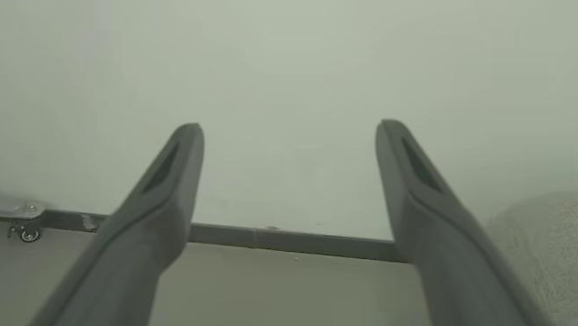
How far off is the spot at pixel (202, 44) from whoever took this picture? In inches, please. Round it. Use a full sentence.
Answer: The camera sees the spot at pixel (202, 44) at a depth of 28 inches.
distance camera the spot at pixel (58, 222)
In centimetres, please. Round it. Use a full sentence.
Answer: The estimated depth of the spot at pixel (58, 222) from the camera is 96 centimetres.
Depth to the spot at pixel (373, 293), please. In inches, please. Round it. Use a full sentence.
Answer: The distance from the camera to the spot at pixel (373, 293) is 31 inches.
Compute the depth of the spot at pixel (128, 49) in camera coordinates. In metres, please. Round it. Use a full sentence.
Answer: The estimated depth of the spot at pixel (128, 49) from the camera is 0.73 metres.
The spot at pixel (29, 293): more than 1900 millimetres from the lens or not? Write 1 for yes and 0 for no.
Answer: 0
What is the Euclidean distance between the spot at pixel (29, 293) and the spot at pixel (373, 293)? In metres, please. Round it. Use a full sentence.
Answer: The Euclidean distance from the spot at pixel (29, 293) to the spot at pixel (373, 293) measures 0.64 metres.
